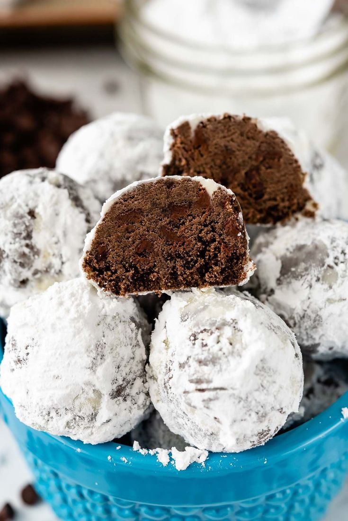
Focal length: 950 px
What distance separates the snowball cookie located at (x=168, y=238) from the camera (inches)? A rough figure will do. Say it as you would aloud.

eight inches

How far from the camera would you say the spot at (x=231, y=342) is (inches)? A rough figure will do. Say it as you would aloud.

eight inches

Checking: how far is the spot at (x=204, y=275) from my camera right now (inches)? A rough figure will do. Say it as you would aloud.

eight inches

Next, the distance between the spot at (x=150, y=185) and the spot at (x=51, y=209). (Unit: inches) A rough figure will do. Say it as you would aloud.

one inch

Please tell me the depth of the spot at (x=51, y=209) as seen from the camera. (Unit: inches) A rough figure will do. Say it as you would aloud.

nine inches

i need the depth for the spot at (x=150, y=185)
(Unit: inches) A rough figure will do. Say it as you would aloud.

eight inches

